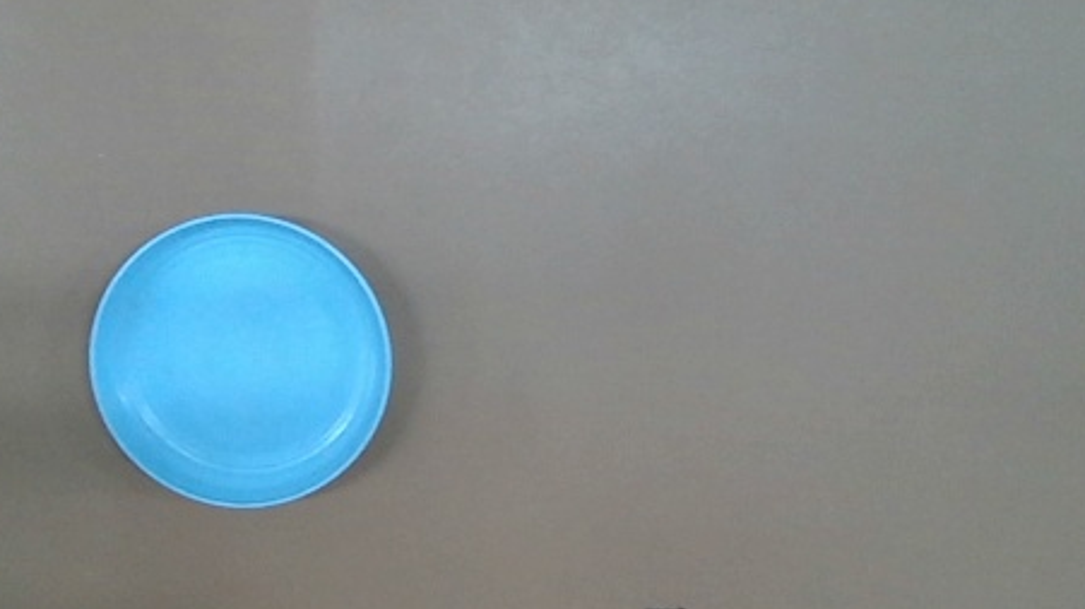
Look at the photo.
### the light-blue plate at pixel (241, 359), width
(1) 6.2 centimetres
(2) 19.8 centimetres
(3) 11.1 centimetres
(2) 19.8 centimetres

